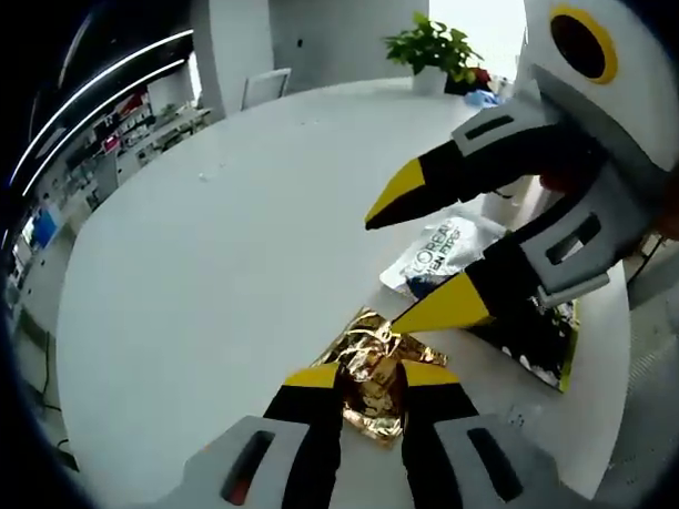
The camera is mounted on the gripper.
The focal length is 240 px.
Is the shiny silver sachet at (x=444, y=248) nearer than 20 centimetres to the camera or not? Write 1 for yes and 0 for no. 1
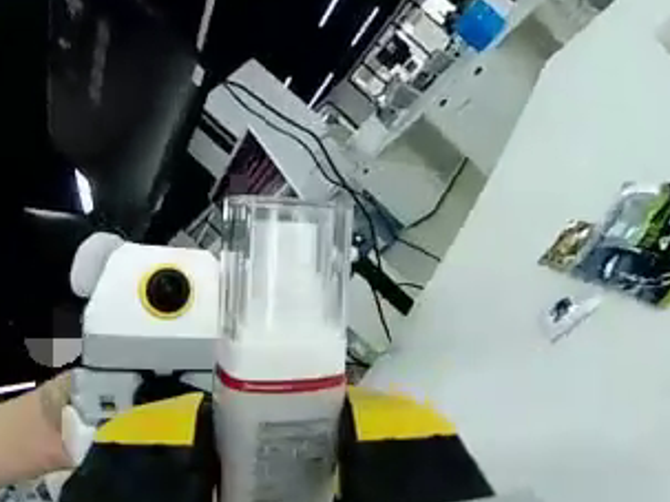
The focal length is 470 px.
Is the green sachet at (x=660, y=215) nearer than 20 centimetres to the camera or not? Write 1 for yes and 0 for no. 0
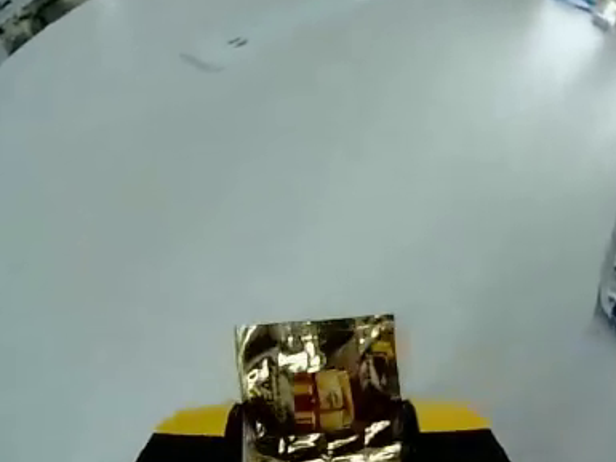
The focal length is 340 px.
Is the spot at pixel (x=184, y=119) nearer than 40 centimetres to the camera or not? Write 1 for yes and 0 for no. 1
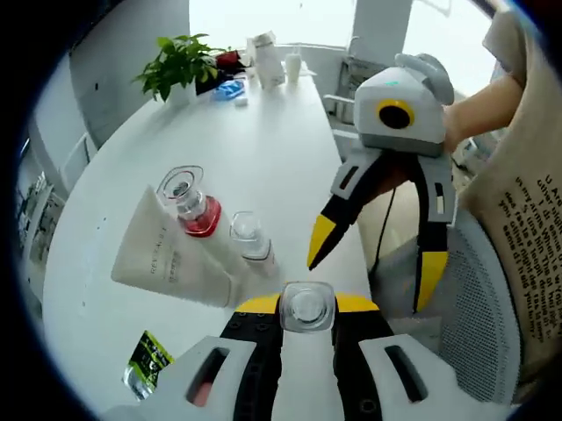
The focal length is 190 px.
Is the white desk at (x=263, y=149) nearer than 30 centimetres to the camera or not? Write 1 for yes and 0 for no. 0
